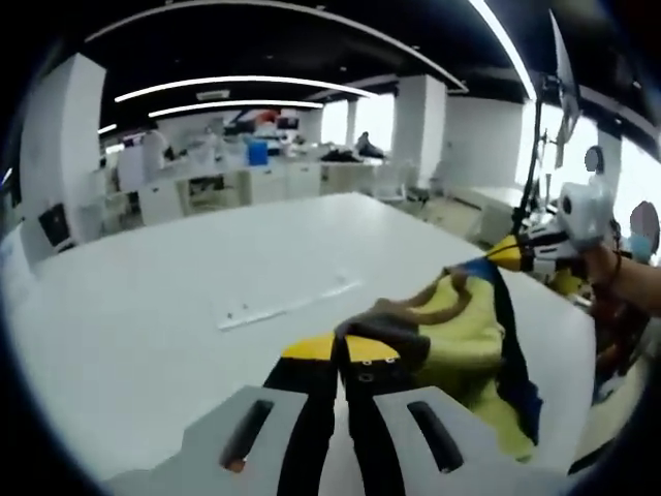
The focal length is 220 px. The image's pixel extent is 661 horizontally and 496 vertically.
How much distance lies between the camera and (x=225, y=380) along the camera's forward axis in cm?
21.6

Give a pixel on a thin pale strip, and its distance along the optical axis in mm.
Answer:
[290,305], 364 mm

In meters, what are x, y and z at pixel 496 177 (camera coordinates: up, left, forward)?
(1.355, -3.167, 3.431)

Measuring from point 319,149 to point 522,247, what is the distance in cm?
311.1

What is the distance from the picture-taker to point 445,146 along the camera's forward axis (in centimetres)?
419.5

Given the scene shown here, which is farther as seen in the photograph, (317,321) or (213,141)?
(213,141)

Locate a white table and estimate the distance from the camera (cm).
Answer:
[156,310], 29.1 cm

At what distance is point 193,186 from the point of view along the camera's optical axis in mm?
3399

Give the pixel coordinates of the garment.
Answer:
[467,336]

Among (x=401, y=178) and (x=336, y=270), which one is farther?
(x=401, y=178)

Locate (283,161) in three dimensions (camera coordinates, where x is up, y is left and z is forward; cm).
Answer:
(93.7, 62.4, 230.9)

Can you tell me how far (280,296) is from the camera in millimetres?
382

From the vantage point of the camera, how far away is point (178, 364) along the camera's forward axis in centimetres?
21.5

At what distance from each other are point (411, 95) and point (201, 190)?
4.47 m

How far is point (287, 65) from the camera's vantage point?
3.38 m

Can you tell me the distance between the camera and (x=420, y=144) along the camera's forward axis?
365.6 cm

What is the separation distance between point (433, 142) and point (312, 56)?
293.7 centimetres

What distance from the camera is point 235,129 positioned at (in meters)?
4.62

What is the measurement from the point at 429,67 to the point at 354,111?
2.63m
